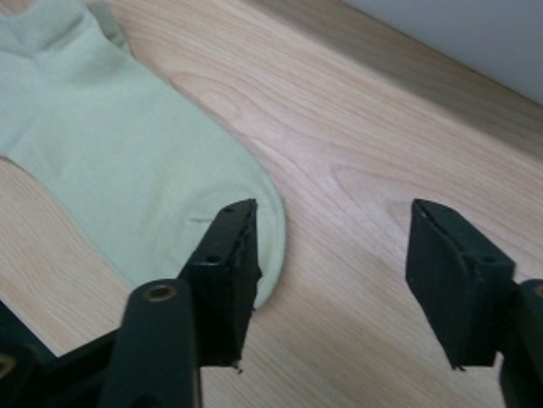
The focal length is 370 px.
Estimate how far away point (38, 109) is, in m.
0.19
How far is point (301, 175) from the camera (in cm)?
16.4
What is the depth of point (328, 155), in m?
0.17
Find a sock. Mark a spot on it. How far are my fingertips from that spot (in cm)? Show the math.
Where the fingertips would meet: pixel (332, 225), depth ≈ 11.2 cm
Sock: pixel (65, 107), depth ≈ 19.0 cm
Forward = object depth - fingertip depth = 19.0 - 11.2 = 7.8 cm
Right of the fingertips ≈ -13.2 cm
Down from the fingertips ≈ -5.6 cm
Distance = √(forward² + right² + down²) = √(7.8² + (-13.2)² + (-5.6)²) = 16.3 cm
